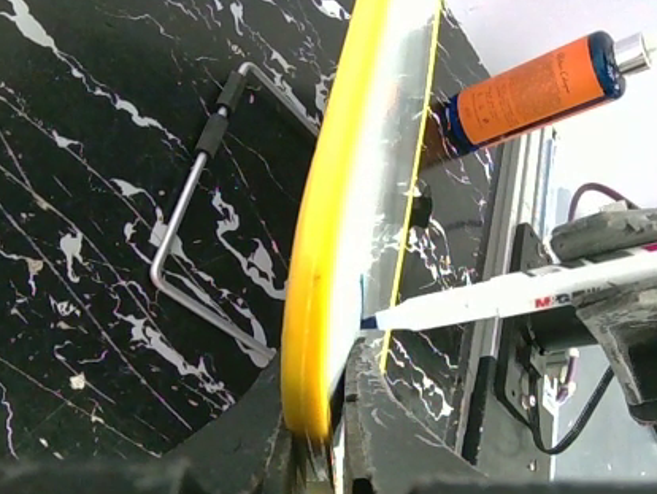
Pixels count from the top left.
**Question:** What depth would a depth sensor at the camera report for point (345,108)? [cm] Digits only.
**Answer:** 9.3

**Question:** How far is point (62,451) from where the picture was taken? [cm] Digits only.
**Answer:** 23.4

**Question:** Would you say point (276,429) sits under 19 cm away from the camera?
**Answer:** yes

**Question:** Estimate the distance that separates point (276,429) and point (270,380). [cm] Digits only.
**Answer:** 2.1

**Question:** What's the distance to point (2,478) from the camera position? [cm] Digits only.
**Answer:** 3.4

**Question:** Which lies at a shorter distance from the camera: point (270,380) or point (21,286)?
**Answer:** point (270,380)

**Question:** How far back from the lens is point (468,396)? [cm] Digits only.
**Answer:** 48.1

